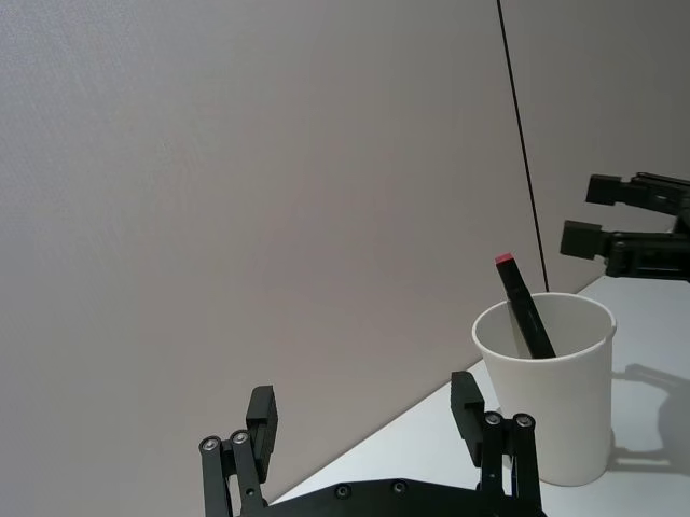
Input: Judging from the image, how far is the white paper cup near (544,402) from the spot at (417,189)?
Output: 20.5 cm
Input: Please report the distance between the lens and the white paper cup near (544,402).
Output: 26.2 cm
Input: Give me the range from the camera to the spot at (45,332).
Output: 26.3 cm
